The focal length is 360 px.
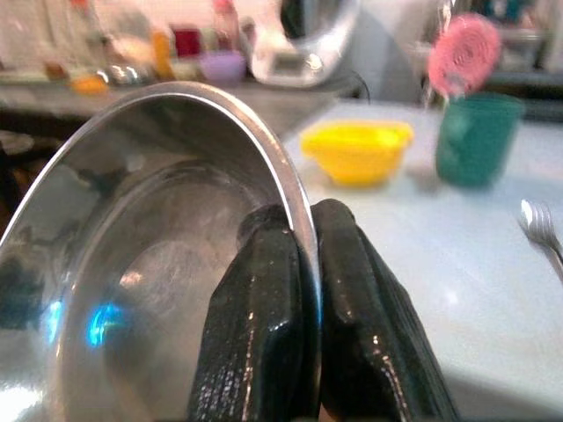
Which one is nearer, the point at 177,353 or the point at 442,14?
the point at 177,353

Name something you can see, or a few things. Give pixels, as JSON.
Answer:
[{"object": "yellow bowl", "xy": [355, 149]}]

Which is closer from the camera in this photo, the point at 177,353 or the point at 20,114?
the point at 177,353

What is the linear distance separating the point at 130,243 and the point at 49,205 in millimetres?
39

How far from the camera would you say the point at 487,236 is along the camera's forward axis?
1.054ft

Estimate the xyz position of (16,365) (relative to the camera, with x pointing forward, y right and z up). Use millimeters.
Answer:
(150, -111, -67)

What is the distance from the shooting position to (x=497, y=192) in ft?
1.331

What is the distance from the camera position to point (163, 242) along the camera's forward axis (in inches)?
6.28

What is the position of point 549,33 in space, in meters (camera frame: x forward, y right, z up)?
(0.724, 0.542, 0.348)

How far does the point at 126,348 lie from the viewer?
153 mm

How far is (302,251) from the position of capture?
0.246ft

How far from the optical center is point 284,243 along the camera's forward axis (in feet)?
0.240

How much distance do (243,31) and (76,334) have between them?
1.201 meters

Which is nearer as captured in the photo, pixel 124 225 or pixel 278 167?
pixel 278 167

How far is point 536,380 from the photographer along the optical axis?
196 mm

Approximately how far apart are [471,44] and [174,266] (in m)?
0.792

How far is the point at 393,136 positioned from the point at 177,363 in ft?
1.238

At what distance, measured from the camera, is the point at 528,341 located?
21.9 centimetres
